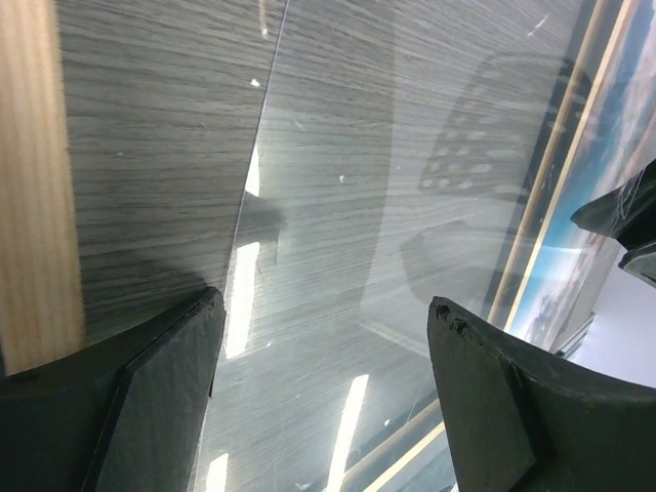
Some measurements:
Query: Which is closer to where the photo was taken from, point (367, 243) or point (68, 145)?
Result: Point (68, 145)
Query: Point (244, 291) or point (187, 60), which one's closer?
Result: Point (187, 60)
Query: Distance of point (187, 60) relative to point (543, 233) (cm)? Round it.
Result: 37 cm
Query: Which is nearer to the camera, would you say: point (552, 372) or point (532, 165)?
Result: Point (552, 372)
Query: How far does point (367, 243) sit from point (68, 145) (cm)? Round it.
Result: 13 cm
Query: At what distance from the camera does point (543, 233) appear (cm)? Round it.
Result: 40 cm
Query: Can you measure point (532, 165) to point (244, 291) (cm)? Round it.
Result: 25 cm
